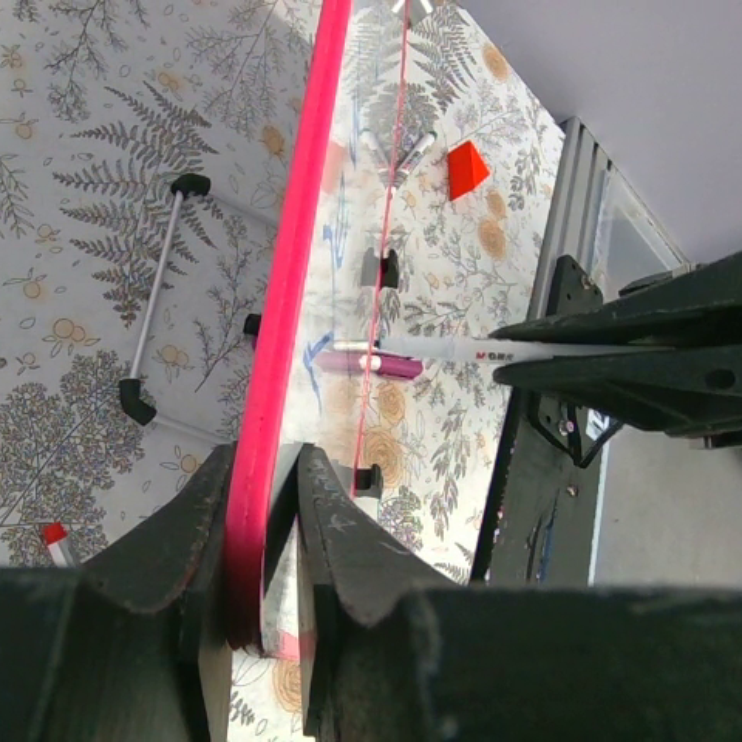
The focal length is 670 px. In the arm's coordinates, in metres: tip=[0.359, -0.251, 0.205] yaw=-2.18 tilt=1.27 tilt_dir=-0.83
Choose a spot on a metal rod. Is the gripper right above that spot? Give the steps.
Metal rod: pixel (163, 258)
Going straight down, the gripper lands at: (23, 533)
Error right in the picture ≈ 0.056 m
Error up in the picture ≈ 0.155 m
Picture right, in the arm's axes = (cos(yaw), sin(yaw)) = (cos(-2.18), sin(-2.18)) = (-0.572, -0.820)
Picture up, in the arm's axes = (-sin(yaw), cos(yaw)) = (0.820, -0.572)
Move = error right · picture right + error up · picture up = 0.056 · (-0.572, -0.820) + 0.155 · (0.820, -0.572) = (0.095, -0.135) m
Goal = tip + move = (0.359, -0.251) + (0.095, -0.135) = (0.454, -0.386) m
Distance to move = √(0.095² + (-0.135)²) = 0.165 m
Lined up (within 0.02 m)? 0.165 ≥ 0.02, so no
